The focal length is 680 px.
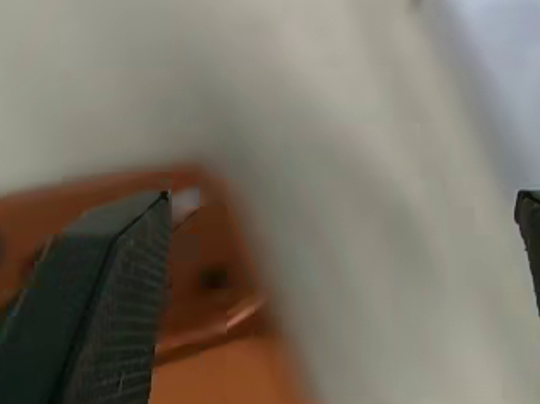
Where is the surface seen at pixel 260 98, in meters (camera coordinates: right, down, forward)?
(-0.003, -0.032, 0.211)

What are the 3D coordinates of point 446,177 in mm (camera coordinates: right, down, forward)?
(58, -8, 222)

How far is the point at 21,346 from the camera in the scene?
63 millimetres

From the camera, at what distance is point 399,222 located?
0.685ft

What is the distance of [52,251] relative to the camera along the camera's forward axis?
7.6 centimetres

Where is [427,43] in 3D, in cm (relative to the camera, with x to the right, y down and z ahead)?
(5.7, -5.8, 24.3)

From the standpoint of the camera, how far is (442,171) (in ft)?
0.73

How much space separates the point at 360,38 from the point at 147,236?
0.17 metres

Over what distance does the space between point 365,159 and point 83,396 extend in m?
0.16

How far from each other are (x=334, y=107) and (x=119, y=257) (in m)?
0.15

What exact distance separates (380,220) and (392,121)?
38 millimetres

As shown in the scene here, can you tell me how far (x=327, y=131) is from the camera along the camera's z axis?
21.4cm

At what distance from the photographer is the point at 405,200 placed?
21.3cm

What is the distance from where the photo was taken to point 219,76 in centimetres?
20.9

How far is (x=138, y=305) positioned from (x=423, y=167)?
0.16 meters

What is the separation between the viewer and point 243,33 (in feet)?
0.72

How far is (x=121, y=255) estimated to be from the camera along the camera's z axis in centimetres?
7.6

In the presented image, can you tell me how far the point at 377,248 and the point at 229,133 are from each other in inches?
2.19
